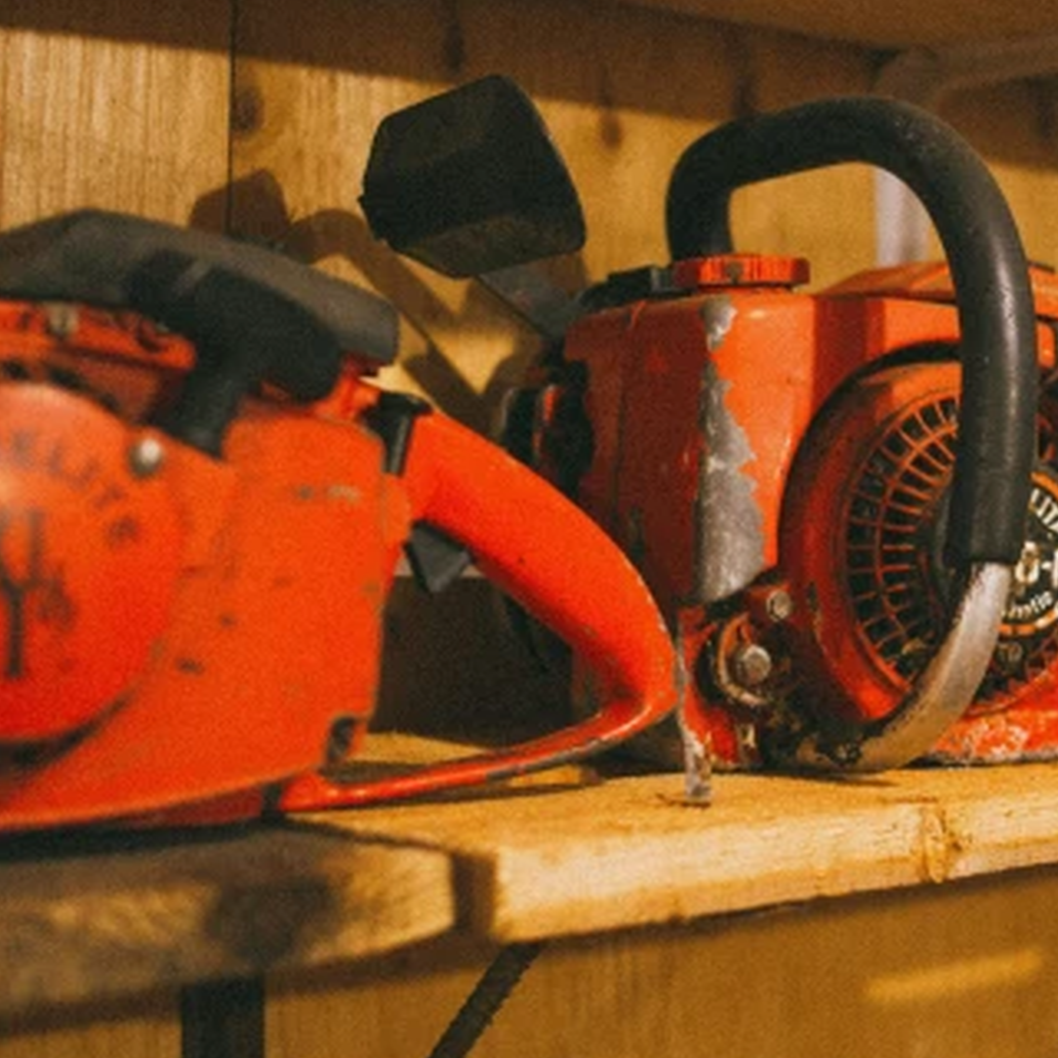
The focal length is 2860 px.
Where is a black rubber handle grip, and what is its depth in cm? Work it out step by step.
Pixel: (967, 266)
Endpoints: (788, 110), (1023, 550)
Apparent span = √((1023 - 788)² + (550 - 110)²) = 499 px
True span ≈ 18.4 cm
Depth = focal length × true span / apparent span = 2860 × 18.4 / 499 = 105.5 cm
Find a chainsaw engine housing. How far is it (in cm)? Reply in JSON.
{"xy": [867, 507], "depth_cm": 109.8}
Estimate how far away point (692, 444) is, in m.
1.109
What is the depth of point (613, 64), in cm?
136.4
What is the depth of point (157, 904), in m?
0.857
